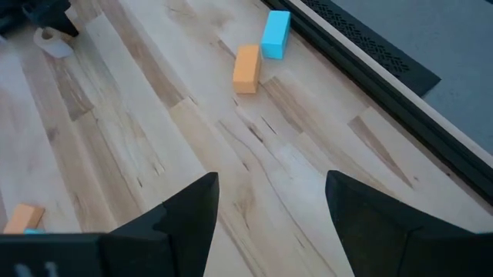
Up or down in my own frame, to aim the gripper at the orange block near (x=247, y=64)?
up
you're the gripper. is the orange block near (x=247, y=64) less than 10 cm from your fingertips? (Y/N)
N
